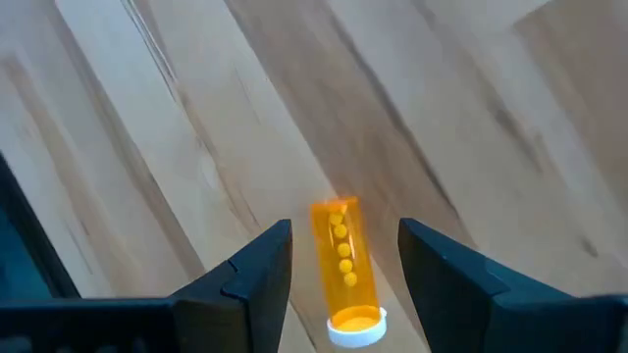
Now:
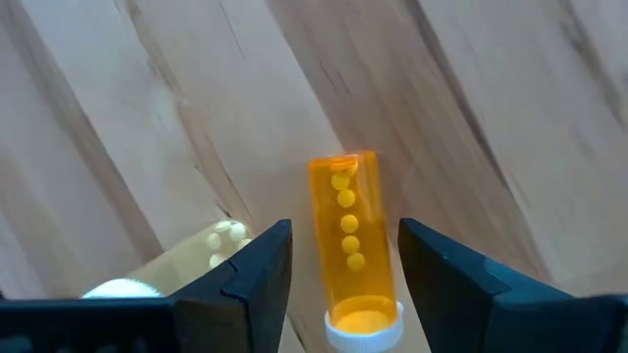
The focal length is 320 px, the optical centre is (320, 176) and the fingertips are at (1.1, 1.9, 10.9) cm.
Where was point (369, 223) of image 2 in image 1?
[358, 250]
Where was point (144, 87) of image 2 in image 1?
[193, 155]
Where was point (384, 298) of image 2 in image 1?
[371, 306]
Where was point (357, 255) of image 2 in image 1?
[351, 274]
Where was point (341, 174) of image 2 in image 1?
[336, 213]
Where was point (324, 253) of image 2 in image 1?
[324, 271]
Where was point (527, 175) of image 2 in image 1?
[474, 210]
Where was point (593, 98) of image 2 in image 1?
[516, 155]
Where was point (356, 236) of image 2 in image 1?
[350, 259]
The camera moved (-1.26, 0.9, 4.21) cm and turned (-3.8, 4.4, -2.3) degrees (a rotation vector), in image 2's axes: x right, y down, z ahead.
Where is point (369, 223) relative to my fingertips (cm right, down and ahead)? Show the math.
Same point in image 1: (358, 250)
Lens distortion: small
With the camera's turn undone = (358, 250) rotated by (3.8, -4.4, 2.3) degrees = (330, 229)
Parallax in x = 330 − 369 = -39 px
Pixels from centre = 330 − 320 = 10 px
Depth = (focal length × move right − pixels from centre × move ahead) / parallax = (320 × (-1.26) − 10 × 4.21) / (-39) = (-403.2 − 42.1) / (-39) = -445.3 / (-39) = 11.4 cm
Right of the camera = (x − centre x) × depth / focal length = (369 − 320) × 11.4 / 320 = 1.7 cm
Down from the camera = (y − centre y) × depth / focal length = (223 − 176) × 11.4 / 320 = 1.7 cm
From the fingertips = (right, down, depth) − fingertips = (1.7, 1.7, 11.4) − (1.1, 1.9, 10.9) = (0.6, -0.2, 0.5) cm
Between the fingers? maybe
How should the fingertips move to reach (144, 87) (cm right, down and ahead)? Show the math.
Same point in image 1: (193, 155)
Lens distortion: small
With the camera's turn undone = (193, 155) rotated by (3.8, -4.4, 2.3) degrees = (164, 127)
Parallax in y = 127 − 87 = 40 px
Pixels from centre = 127 − 176 = -49 px
Depth = (focal length × move down − pixels from centre × move ahead) / parallax = (320 × 0.9 − (-49) × 4.21) / 40 = (288 − (-206.29)) / 40 = 494.29 / 40 = 12.4 cm
Right of the camera ≈ -7.0 cm
Down from the camera ≈ -3.5 cm
From the fingertips = (right, down, depth) − fingertips = (-7.0, -3.5, 12.4) − (1.1, 1.9, 10.9) = (-8.1, -5.4, 1.5) cm
Between the fingers? no
